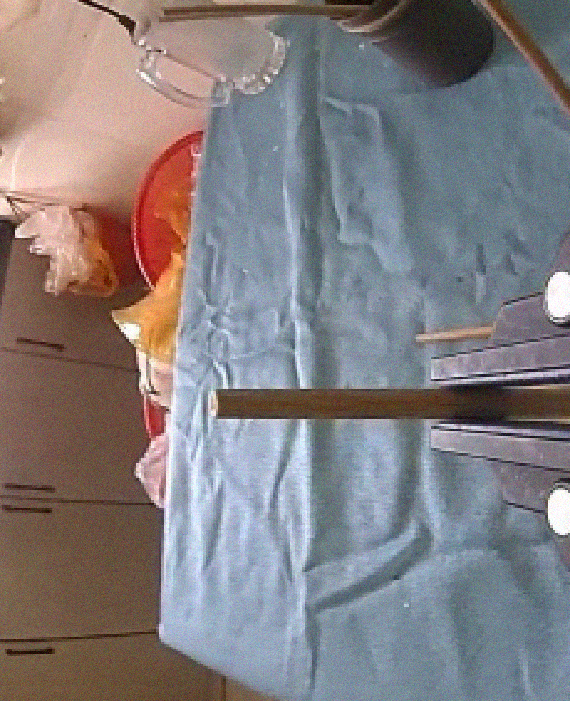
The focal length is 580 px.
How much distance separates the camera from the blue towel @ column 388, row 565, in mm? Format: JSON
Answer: {"estimate_mm": 343}
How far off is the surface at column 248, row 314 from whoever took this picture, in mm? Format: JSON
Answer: {"estimate_mm": 520}
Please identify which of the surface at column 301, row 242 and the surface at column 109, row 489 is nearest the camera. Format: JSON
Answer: {"estimate": "surface at column 301, row 242"}
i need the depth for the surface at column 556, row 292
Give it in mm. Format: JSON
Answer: {"estimate_mm": 78}
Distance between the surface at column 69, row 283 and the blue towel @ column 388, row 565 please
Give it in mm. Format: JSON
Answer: {"estimate_mm": 1157}
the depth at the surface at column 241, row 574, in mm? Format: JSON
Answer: {"estimate_mm": 455}
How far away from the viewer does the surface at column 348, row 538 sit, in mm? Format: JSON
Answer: {"estimate_mm": 374}
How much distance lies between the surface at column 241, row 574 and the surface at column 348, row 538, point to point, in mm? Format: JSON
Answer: {"estimate_mm": 129}
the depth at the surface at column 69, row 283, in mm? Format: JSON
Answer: {"estimate_mm": 1298}
